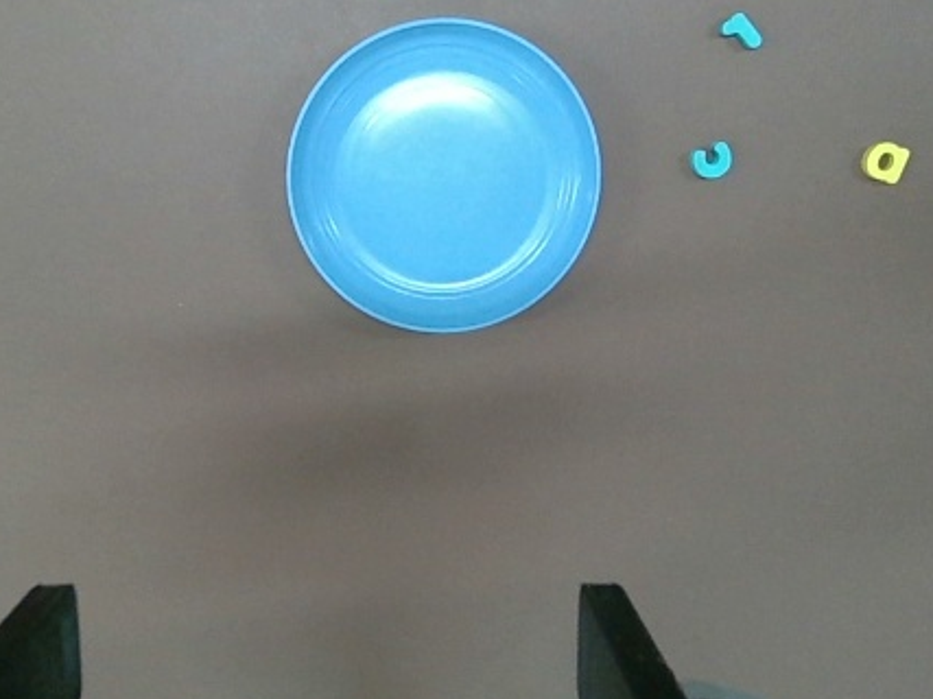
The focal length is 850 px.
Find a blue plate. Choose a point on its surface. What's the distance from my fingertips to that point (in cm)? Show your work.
Where the fingertips would meet: at (331, 602), depth ≈ 16.4 cm
Blue plate: at (444, 178), depth ≈ 54.8 cm
Ahead = object depth − fingertip depth = 54.8 − 16.4 = 38.4 cm
Right of the fingertips ≈ 4.9 cm
Down from the fingertips ≈ -13.0 cm
Distance = √(ahead² + right² + down²) = √(38.4² + 4.9² + (-13.0)²) = 40.8 cm
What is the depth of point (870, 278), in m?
0.567
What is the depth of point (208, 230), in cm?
56.2
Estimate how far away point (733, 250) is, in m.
0.564
